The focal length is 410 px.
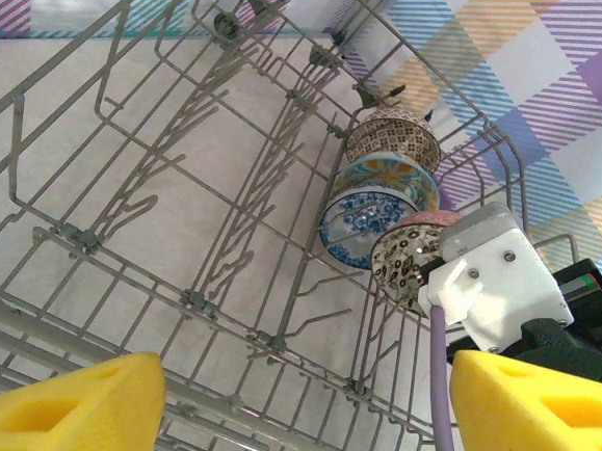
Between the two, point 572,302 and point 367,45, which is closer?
point 572,302

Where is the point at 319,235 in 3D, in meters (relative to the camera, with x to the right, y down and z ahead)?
(0.023, 0.012, 0.505)

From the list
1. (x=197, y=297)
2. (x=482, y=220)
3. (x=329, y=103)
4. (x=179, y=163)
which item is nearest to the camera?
(x=482, y=220)

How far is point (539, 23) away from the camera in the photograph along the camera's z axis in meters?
0.561

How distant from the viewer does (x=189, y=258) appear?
15.96 inches

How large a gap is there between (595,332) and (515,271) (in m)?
0.074

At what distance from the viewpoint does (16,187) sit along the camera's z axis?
342 mm

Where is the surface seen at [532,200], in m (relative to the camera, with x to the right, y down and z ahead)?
(0.370, -0.041, 0.644)

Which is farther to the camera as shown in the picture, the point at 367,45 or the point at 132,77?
the point at 367,45

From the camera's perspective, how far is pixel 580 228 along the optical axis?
611 mm

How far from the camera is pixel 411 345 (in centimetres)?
51.8

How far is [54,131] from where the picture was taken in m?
0.381

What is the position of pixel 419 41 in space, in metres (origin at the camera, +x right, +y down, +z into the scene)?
(0.201, -0.313, 0.682)

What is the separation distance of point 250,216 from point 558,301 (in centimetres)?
31.0

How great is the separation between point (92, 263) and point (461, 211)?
0.605m

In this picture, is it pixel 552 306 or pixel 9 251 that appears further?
pixel 9 251

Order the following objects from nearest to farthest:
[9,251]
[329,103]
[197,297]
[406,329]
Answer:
1. [9,251]
2. [197,297]
3. [406,329]
4. [329,103]

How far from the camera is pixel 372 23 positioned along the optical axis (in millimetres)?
727

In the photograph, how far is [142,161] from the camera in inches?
16.26

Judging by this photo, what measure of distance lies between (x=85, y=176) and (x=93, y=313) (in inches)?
5.11

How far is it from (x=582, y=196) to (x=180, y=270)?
576mm

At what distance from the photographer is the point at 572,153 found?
58.6 cm

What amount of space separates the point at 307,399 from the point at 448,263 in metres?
0.250
